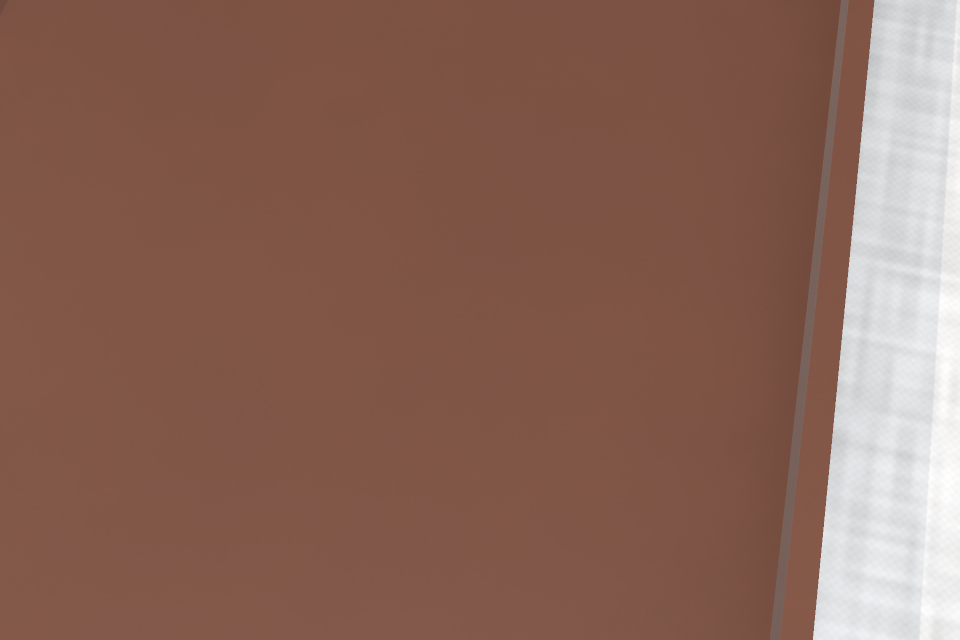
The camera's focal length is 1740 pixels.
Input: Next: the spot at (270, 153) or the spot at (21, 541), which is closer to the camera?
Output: spot at (21, 541)
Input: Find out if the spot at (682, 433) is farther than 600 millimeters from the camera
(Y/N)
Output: N
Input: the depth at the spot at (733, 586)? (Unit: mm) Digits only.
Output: 378
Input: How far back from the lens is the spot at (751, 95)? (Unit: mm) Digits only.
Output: 458
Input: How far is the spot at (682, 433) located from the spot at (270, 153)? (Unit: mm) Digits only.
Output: 127
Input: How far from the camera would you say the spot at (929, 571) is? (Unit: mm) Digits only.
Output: 386
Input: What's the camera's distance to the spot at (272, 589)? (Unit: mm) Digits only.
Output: 372
